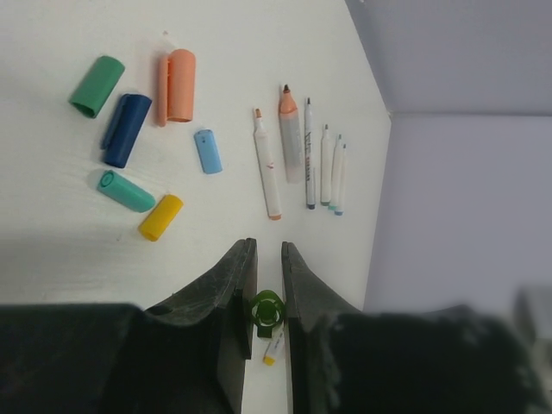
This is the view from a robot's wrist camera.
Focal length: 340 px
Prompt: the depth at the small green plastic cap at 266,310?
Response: ~0.114 metres

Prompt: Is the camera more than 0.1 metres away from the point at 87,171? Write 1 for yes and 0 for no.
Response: 1

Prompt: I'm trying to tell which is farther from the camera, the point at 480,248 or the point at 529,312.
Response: the point at 480,248

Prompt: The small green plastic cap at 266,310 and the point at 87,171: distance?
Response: ~0.120 metres

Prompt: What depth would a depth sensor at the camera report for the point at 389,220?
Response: ~0.885 metres

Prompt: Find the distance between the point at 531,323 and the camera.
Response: ~0.216 metres

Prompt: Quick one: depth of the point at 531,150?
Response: ~0.761 metres

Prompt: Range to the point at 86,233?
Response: ~0.172 metres

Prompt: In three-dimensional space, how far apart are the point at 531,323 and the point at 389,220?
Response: ~0.682 metres

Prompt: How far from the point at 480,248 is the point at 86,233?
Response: ~0.832 metres

